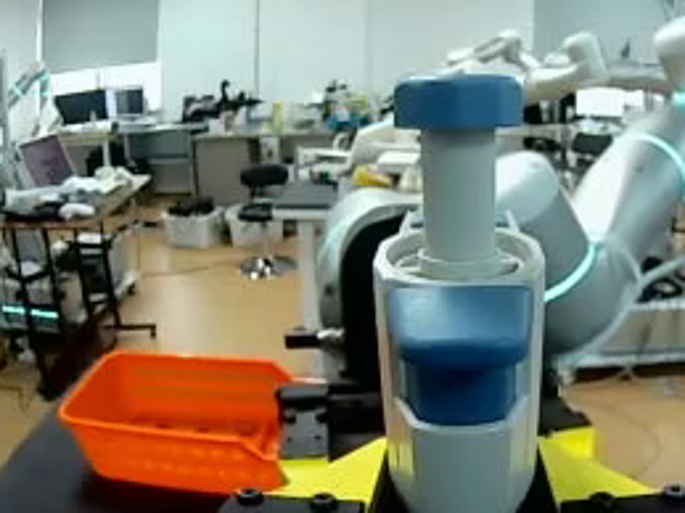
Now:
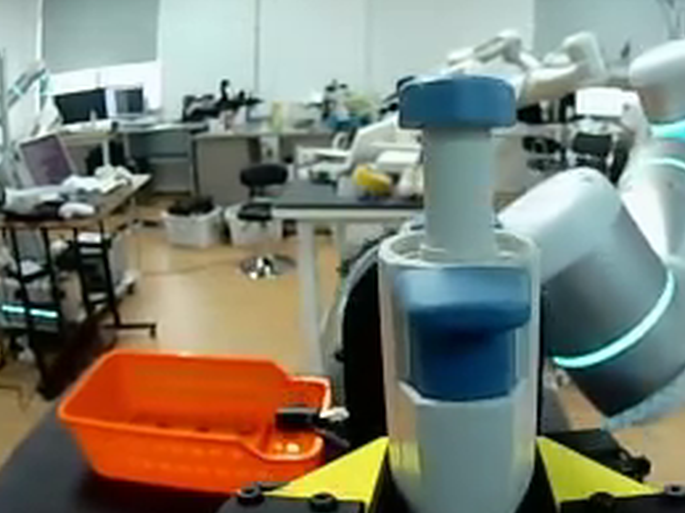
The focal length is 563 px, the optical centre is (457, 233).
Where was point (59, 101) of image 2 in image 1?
[59, 102]
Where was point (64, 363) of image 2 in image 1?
[65, 364]
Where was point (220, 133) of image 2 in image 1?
[221, 134]
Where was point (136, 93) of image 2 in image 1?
[136, 94]
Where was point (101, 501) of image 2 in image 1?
[102, 501]
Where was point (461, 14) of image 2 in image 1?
[460, 14]
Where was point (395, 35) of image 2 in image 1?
[395, 36]
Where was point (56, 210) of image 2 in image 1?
[57, 210]
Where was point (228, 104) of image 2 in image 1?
[228, 105]
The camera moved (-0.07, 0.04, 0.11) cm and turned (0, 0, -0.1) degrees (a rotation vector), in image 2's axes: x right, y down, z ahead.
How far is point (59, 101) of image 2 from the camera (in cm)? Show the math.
In image 1: (59, 102)
Lens distortion: too large to triangulate
Estimated depth ≈ 469.6 cm
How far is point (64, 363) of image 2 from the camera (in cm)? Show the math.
In image 1: (65, 364)
Lens distortion: too large to triangulate
Estimated depth ≈ 190.2 cm
